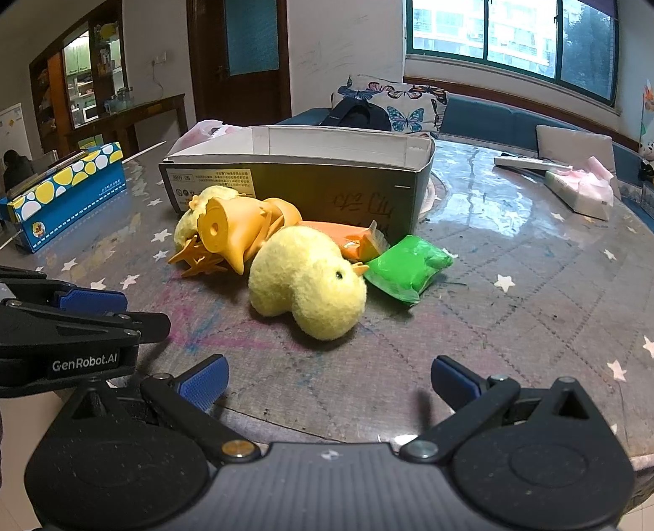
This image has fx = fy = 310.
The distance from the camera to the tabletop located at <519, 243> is 285 millimetres.
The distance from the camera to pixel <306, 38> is 1760 millimetres.
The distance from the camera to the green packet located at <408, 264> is 213 millimetres.
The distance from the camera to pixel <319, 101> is 2010 millimetres.
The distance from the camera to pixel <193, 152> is 352 millimetres.
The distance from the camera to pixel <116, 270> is 264 millimetres.
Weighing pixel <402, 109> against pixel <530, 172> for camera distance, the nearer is pixel <530, 172>.
